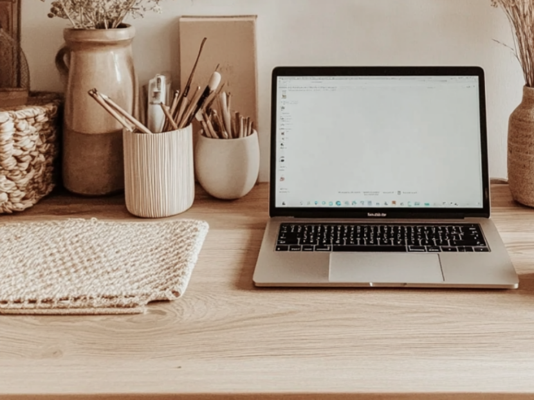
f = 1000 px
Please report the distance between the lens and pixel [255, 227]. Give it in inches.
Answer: 52 inches
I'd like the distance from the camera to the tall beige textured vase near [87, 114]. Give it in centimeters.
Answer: 137 centimeters
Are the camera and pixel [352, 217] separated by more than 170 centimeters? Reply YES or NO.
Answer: NO
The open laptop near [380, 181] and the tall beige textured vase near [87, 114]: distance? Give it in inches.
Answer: 16 inches
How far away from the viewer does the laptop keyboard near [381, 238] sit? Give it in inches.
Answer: 49 inches
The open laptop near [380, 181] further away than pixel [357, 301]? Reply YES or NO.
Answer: YES
